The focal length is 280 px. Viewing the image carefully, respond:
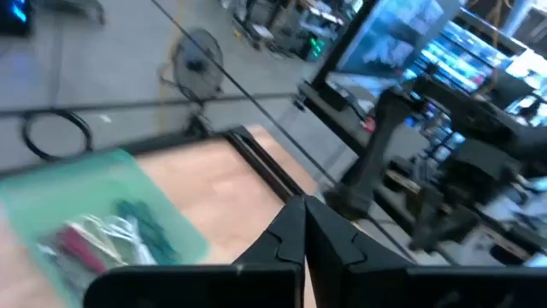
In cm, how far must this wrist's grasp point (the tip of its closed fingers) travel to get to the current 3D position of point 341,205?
61.1

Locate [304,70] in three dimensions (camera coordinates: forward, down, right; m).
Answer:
(5.027, -1.563, 0.524)

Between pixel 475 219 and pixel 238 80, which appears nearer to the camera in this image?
pixel 475 219

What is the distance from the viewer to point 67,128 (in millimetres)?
1571

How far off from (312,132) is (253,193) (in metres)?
2.665

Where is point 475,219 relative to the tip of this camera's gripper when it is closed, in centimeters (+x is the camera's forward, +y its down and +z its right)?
(20.0, 5.2, 21.6)

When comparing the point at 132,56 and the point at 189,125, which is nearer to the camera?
the point at 189,125

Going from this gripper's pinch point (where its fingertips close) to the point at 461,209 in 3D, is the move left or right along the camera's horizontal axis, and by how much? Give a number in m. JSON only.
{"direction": "right", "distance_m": 0.207}

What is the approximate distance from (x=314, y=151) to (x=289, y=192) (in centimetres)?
224.0

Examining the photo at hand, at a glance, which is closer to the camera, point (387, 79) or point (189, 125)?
point (189, 125)

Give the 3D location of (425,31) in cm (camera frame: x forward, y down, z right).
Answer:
(120.7, -55.2, 65.8)

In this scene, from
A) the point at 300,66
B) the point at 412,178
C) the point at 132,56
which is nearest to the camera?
the point at 412,178

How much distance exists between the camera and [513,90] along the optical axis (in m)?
3.256

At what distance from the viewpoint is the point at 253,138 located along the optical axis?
34.01 inches

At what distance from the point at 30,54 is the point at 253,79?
220.5cm

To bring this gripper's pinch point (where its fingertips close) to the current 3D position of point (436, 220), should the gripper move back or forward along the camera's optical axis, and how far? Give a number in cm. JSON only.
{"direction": "forward", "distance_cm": 22.3}

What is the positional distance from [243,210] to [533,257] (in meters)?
0.501

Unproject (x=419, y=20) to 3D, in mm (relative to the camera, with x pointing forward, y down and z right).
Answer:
(1089, -539, 570)

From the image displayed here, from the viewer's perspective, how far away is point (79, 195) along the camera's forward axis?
1.556 feet

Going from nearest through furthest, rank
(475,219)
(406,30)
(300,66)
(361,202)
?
(475,219)
(361,202)
(406,30)
(300,66)

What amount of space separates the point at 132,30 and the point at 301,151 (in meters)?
2.210

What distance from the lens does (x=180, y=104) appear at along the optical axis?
2.378 meters

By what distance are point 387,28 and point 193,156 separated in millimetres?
795

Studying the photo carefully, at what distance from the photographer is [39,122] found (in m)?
1.500

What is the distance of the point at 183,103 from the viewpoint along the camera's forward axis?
7.907ft

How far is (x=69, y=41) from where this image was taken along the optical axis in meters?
2.232

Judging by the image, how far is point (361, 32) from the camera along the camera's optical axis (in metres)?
0.873
